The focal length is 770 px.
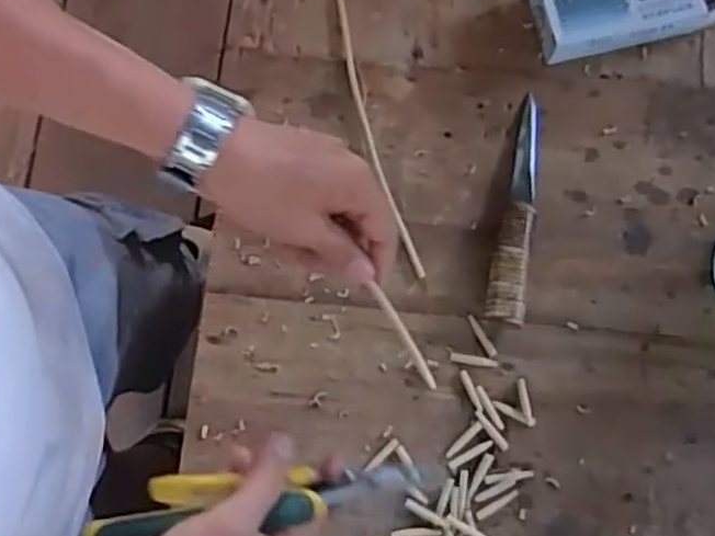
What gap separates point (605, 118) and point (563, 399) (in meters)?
0.222

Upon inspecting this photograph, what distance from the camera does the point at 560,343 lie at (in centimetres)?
56.1

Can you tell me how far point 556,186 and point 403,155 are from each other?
121 mm

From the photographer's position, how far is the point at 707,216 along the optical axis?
1.888 ft

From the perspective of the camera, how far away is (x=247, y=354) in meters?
0.568

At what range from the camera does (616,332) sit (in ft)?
1.840

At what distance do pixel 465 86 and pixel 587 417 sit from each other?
0.884ft

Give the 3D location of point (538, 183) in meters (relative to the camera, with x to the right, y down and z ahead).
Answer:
(0.141, -0.065, 0.591)

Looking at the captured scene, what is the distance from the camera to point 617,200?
583 millimetres

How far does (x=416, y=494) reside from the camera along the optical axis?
0.538 metres

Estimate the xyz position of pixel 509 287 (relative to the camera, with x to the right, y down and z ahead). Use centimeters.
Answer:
(10.9, 1.4, 54.9)

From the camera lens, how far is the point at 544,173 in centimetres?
59.3

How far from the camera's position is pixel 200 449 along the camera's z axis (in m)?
0.552

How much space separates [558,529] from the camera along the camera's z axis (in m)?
0.532

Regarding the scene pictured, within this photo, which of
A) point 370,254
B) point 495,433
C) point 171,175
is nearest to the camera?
point 171,175

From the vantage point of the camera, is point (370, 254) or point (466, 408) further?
point (466, 408)

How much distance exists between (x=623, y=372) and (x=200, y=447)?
31.0 cm

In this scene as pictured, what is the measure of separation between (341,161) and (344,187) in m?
0.018

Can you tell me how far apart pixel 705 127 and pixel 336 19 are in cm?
30.4

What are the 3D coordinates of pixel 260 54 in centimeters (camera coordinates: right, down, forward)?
(-7.7, -17.1, 61.7)

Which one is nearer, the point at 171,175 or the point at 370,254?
the point at 171,175

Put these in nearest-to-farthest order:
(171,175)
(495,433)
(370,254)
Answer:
(171,175)
(370,254)
(495,433)
